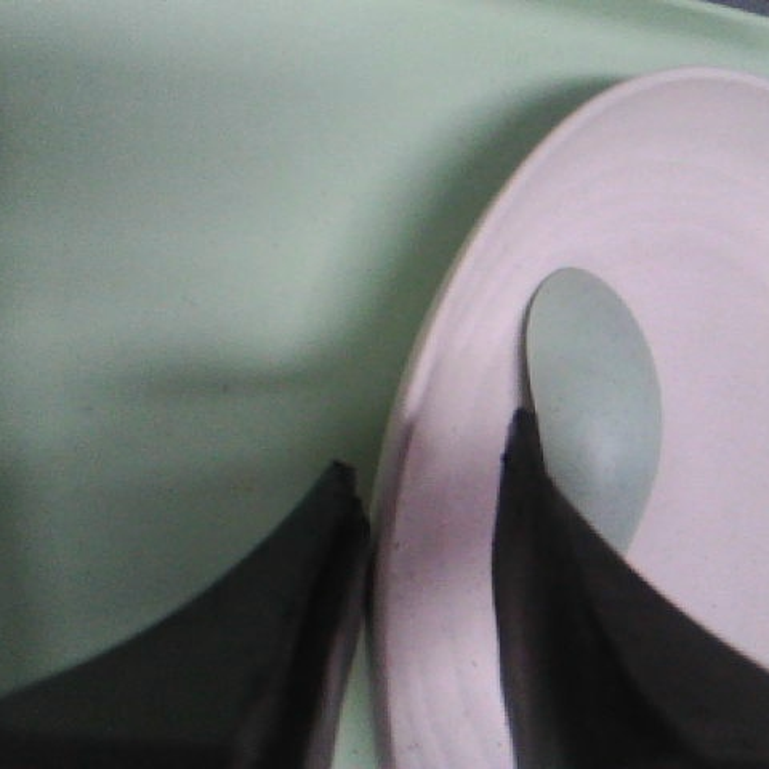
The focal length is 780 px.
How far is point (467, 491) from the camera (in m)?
0.159
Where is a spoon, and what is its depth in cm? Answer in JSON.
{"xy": [593, 377], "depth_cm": 17.2}
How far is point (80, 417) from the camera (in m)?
0.130
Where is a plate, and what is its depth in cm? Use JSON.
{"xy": [699, 188], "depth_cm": 20.7}
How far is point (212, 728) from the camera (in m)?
0.058
